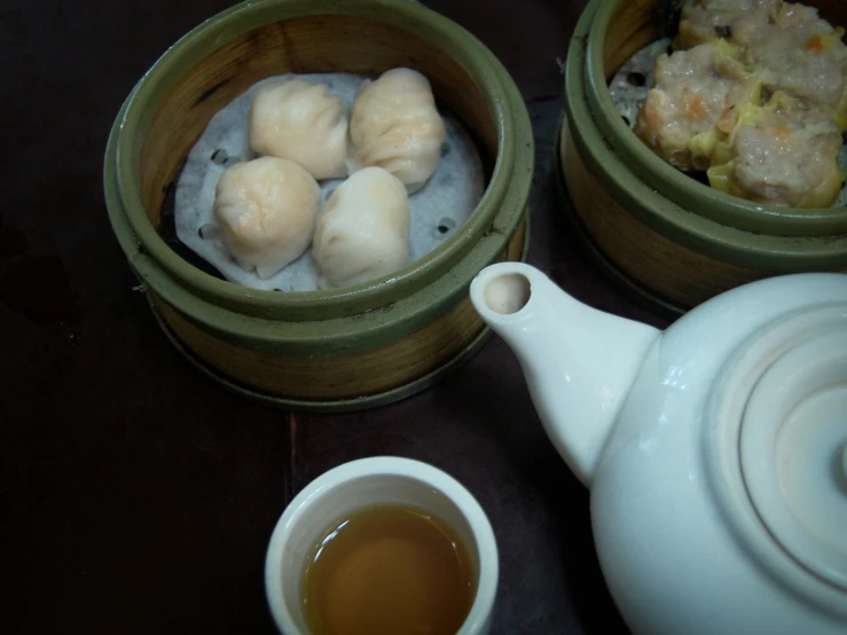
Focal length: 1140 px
the teapot spout located at (564, 357)_width (centimeters): 3
length (the yellow dumpling wrapper located at (696, 103)) (centimeters): 5
grip width for the yellow dumpling wrapper located at (696, 103) (centimeters): 3
the har gow dumpling located at (398, 127) width (centimeters): 3
